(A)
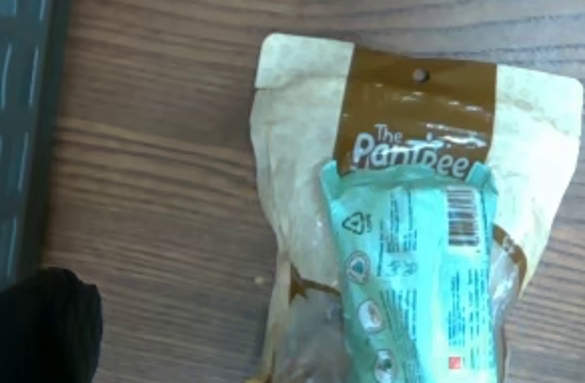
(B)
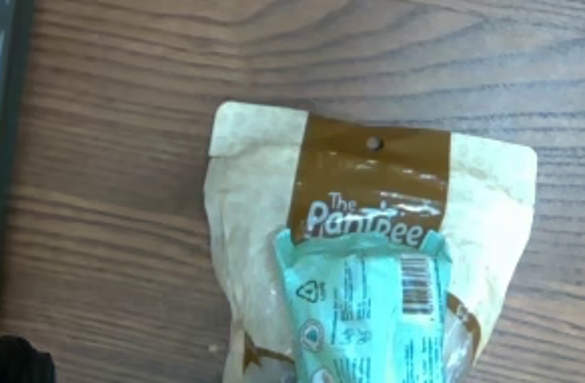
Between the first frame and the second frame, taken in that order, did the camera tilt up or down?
Up.
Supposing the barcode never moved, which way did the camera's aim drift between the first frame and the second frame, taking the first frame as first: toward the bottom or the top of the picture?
The top.
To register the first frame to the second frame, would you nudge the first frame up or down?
Down.
